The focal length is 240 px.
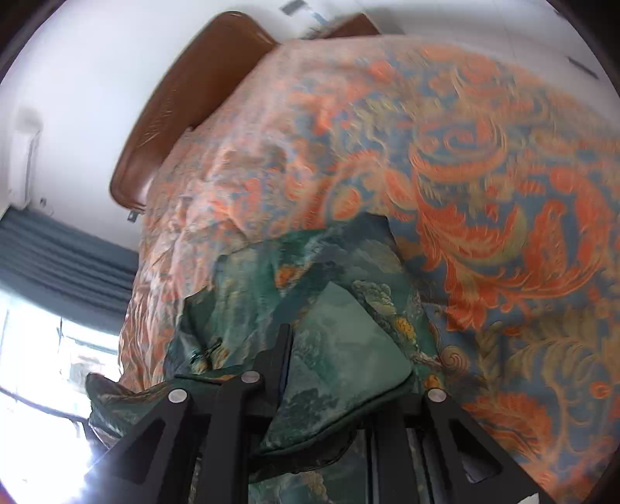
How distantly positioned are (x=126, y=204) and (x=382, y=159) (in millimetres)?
2226

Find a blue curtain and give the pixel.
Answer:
(58, 264)

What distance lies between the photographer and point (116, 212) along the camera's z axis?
176.0 centimetres

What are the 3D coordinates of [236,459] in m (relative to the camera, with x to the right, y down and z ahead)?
(-0.017, 0.047, 0.043)

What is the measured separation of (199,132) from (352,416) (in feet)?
5.243

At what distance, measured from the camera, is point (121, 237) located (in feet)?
6.544

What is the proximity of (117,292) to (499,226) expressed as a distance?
100.57 inches

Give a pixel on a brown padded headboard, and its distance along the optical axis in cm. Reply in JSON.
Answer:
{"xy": [186, 116], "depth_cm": 130.9}

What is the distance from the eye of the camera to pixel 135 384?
57.9 cm

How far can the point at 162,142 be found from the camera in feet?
4.520

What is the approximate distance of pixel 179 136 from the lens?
1.387 metres

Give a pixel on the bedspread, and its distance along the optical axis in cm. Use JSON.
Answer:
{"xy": [484, 194], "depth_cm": 13.0}

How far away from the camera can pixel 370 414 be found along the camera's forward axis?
2.44 inches

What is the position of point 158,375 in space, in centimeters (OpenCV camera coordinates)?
(-36.5, 26.5, 47.2)

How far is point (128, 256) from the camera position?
208.6cm

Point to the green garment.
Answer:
[341,333]

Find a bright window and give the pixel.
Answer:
(39,388)

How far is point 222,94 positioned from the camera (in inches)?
50.35

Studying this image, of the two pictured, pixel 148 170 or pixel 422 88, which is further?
pixel 148 170

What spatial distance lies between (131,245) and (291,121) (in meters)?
2.582

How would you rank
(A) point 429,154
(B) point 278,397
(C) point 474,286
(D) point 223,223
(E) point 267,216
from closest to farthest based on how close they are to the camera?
(B) point 278,397 → (C) point 474,286 → (A) point 429,154 → (E) point 267,216 → (D) point 223,223

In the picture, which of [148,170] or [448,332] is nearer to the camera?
[448,332]
